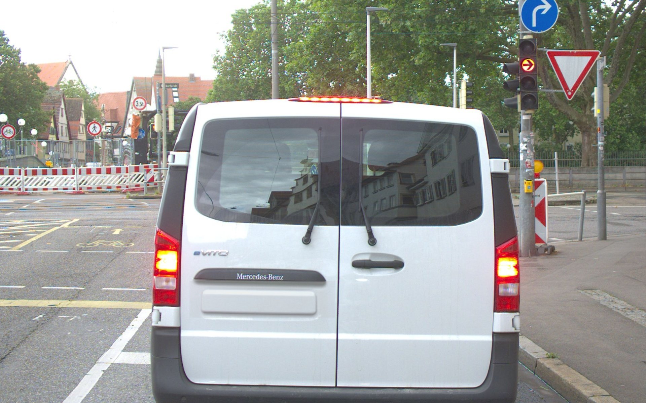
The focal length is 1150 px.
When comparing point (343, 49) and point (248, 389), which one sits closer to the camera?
point (248, 389)

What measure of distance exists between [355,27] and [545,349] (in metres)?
43.0

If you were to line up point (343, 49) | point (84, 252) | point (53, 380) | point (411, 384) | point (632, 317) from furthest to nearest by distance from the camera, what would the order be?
point (343, 49) > point (84, 252) > point (632, 317) > point (53, 380) > point (411, 384)

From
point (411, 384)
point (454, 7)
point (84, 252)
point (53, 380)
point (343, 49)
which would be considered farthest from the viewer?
point (343, 49)

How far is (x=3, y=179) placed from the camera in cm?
4604

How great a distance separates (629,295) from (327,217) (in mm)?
8349

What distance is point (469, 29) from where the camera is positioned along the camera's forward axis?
41.8 meters

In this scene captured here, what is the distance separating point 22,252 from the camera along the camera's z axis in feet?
58.8

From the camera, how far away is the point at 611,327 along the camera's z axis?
10.5 m

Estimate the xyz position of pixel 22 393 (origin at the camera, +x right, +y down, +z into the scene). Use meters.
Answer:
(-2.01, 1.32, 7.78)

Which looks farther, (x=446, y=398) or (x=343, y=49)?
(x=343, y=49)

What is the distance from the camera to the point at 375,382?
5484 mm

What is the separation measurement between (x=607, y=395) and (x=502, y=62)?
4238 centimetres

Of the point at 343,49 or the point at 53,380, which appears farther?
the point at 343,49

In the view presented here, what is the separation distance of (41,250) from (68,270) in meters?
3.02

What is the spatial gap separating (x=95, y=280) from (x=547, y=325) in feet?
20.3

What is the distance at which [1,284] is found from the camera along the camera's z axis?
44.7ft

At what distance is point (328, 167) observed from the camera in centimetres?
544

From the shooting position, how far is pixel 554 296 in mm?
12870

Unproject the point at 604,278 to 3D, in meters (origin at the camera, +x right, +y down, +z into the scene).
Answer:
(3.60, 1.03, 14.64)

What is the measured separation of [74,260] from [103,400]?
9298 millimetres

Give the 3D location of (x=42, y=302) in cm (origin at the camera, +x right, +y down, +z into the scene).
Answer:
(-295, 110, 1220)

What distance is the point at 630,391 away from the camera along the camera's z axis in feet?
24.9
